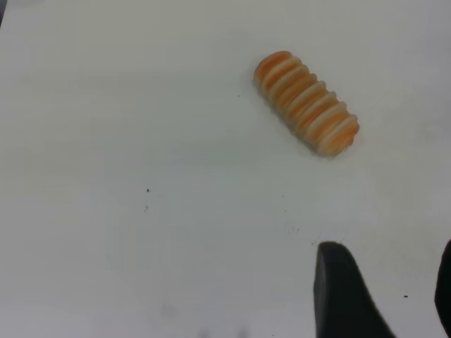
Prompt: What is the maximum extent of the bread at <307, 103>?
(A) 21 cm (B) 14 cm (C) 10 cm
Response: (B) 14 cm

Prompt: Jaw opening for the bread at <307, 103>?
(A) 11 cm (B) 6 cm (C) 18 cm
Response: (B) 6 cm

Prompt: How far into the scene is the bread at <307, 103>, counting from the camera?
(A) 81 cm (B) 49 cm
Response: (B) 49 cm

